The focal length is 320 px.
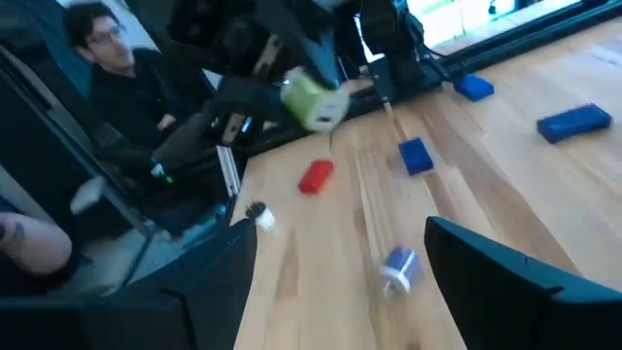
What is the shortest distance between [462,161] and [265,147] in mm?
389

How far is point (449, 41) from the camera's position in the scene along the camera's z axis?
0.659m

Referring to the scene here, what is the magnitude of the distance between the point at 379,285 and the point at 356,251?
2.17 inches

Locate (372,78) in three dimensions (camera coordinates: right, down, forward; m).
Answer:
(0.115, -0.202, 0.657)

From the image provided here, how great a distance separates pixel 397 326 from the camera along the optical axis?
29.4cm

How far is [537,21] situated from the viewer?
567mm

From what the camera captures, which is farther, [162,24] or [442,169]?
[442,169]

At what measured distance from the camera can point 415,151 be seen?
44.6 cm

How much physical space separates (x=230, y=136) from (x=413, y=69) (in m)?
0.416

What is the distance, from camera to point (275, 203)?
1.697 ft

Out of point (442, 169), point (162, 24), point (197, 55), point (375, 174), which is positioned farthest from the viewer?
point (375, 174)

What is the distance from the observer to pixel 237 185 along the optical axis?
1.955 ft

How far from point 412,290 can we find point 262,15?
0.278 meters

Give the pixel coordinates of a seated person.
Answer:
(107,68)

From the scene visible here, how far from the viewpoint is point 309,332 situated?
12.85 inches

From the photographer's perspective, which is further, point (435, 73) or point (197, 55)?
point (435, 73)

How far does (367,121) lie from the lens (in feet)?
1.941

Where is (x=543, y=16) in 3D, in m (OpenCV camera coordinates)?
(0.417, -0.294, 0.576)
